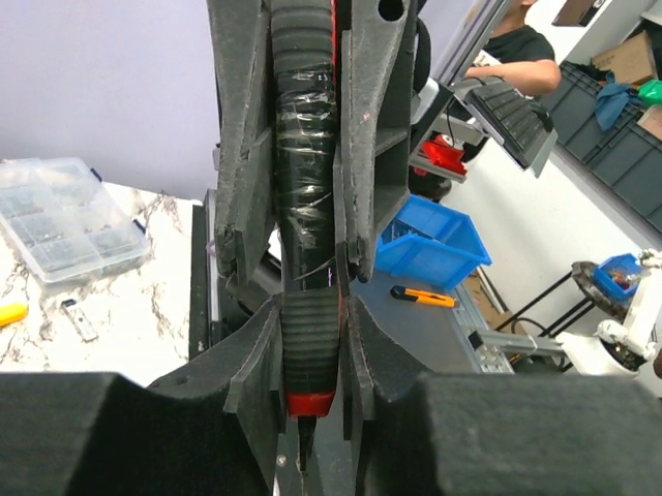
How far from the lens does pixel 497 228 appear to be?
2.60 metres

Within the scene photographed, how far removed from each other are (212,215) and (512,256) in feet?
7.18

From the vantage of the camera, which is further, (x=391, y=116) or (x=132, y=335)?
(x=132, y=335)

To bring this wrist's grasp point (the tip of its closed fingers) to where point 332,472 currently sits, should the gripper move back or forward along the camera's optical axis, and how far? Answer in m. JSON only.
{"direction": "forward", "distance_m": 0.340}

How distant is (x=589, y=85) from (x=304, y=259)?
9.002 ft

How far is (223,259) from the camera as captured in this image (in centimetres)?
9.7

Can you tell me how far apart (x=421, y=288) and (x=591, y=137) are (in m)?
1.95

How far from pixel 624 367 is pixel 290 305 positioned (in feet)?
3.21

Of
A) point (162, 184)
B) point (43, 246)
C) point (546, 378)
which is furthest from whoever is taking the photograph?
point (162, 184)

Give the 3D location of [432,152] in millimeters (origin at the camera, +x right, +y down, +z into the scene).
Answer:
(341, -350, 1405)

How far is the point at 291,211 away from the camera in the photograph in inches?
4.35

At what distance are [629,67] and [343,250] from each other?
8.880 ft

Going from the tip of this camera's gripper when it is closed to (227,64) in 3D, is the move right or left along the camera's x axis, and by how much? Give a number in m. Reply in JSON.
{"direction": "left", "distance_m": 0.022}

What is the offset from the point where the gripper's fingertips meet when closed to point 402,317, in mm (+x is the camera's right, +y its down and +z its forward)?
(134, 102, 609)

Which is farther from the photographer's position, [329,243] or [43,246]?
[43,246]

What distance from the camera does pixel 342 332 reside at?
4.65 inches

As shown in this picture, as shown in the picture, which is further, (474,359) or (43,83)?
(474,359)

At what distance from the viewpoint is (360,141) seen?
0.335ft

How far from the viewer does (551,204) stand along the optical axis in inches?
90.71

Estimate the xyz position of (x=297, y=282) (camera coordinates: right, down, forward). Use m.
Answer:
(-0.010, 0.008, 0.113)

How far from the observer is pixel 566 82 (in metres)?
2.38

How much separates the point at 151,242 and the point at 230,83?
566 mm

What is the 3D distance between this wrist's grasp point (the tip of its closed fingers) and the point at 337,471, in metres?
0.43

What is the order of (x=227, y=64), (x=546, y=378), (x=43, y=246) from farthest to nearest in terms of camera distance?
(x=43, y=246) > (x=227, y=64) > (x=546, y=378)

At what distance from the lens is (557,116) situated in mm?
2394

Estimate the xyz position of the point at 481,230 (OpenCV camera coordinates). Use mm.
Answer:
(982, -148, 2705)

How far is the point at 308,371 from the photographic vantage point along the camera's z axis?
0.381ft
